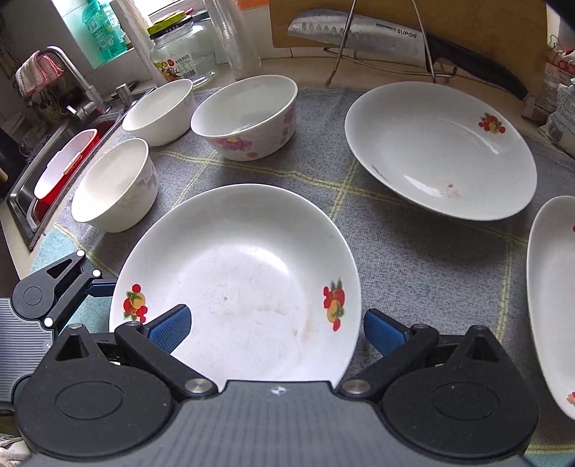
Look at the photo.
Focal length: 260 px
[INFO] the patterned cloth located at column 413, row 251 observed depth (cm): 17.5
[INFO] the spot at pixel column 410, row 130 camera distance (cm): 22.2
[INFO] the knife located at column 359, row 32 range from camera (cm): 22.4
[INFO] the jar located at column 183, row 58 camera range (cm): 34.7
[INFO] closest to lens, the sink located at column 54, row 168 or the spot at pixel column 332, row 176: spot at pixel column 332, row 176
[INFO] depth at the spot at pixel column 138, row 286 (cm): 19.5
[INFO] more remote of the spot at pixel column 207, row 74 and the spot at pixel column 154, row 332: spot at pixel column 207, row 74
